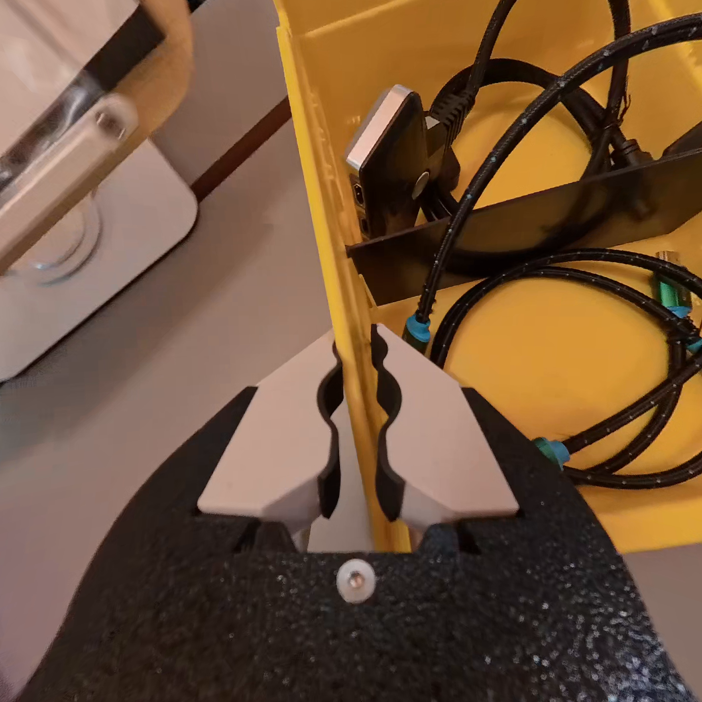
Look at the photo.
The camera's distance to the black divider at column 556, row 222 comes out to 16.0 centimeters.
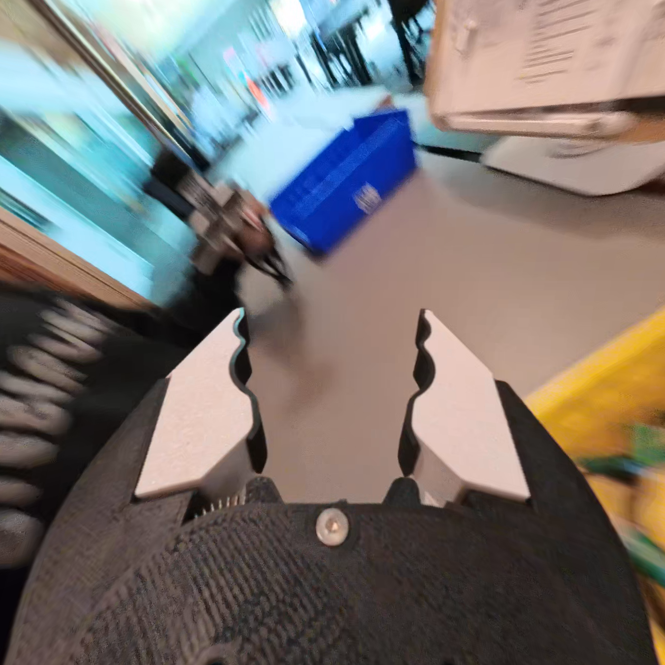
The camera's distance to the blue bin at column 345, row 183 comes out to 50.6 centimeters.
